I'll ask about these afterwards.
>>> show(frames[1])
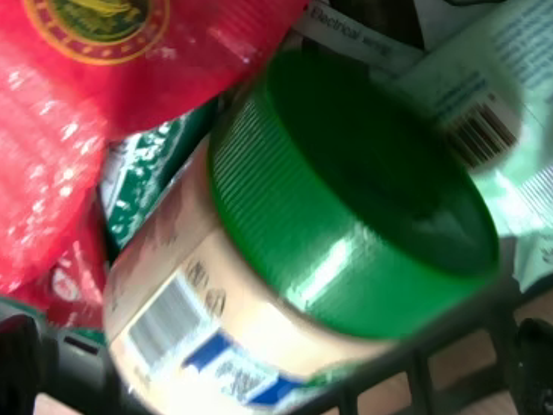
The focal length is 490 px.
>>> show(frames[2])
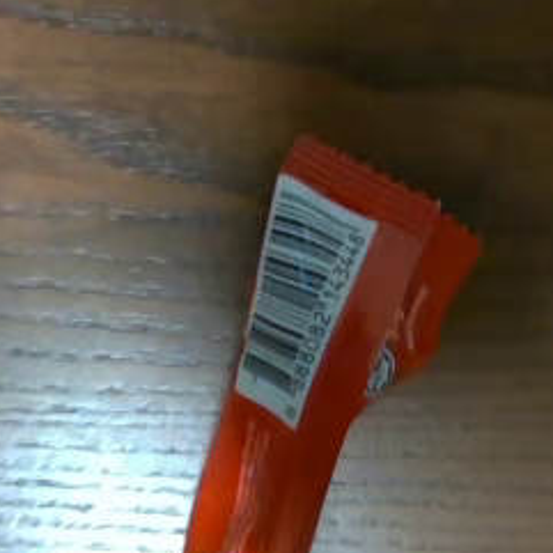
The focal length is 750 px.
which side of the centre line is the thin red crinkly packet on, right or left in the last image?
right
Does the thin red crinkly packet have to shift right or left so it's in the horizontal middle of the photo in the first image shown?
right
